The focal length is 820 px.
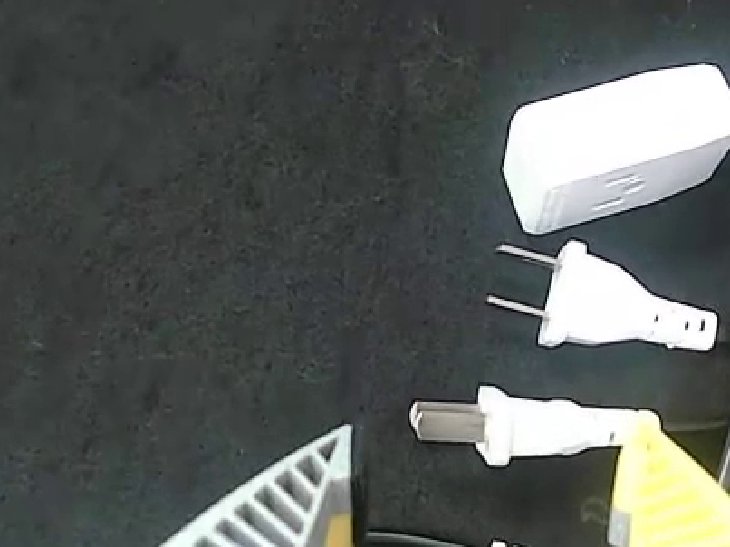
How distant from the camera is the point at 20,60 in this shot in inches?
8.91

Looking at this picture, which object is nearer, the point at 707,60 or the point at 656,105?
the point at 656,105

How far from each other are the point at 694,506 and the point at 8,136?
7.38 inches

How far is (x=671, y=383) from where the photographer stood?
185 millimetres

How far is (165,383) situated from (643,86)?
0.418 ft

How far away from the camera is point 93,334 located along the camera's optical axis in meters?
0.20

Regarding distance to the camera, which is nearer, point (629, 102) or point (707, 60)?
point (629, 102)

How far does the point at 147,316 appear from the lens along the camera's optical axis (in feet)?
0.65

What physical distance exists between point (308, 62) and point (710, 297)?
0.12 meters

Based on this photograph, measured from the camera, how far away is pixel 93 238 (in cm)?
20.7

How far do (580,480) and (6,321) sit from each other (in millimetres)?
139

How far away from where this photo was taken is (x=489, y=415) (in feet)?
0.56

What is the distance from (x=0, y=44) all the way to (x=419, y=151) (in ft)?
0.38

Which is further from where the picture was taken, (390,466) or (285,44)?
(285,44)

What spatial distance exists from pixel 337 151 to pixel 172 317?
58 mm

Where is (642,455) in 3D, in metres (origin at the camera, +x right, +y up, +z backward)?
(0.041, -0.027, -0.118)

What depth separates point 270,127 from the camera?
0.705 ft

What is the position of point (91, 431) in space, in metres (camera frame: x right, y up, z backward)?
(-0.063, -0.036, -0.190)

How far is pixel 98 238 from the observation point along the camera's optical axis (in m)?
0.21

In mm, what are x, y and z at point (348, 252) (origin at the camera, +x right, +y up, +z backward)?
(-4, 5, -202)

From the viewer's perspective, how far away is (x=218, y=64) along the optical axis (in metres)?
0.22
